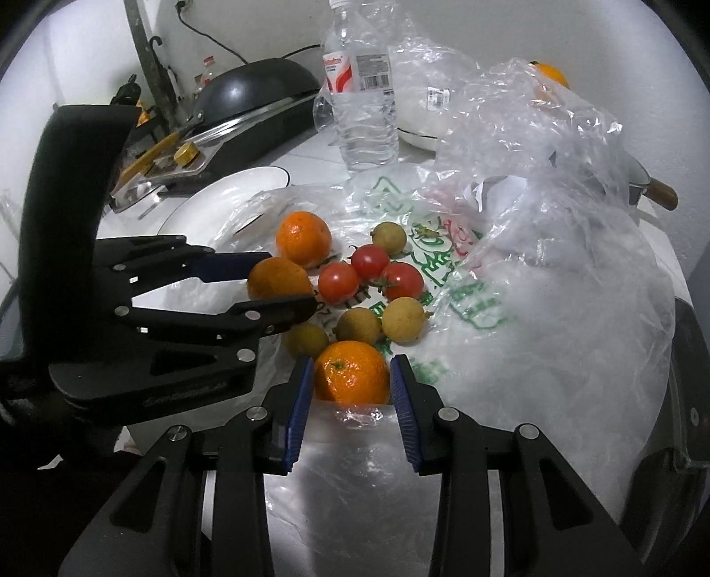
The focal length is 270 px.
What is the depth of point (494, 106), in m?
0.147
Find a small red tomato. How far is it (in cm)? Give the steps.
Pixel: (338, 283)
Edges: (326, 265), (347, 298)
Size in the image = √((347 − 326)² + (298 − 265)²) = 39 px
Physical size ≈ 2.6 cm
Depth = focal length × physical size ÷ size in the image = 270 × 2.6 ÷ 39 = 18.0 cm
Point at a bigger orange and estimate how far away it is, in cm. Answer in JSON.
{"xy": [351, 371], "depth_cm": 11.6}
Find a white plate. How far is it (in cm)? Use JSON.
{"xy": [200, 217], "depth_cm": 31.7}
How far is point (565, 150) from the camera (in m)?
0.114
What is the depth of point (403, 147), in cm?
35.3
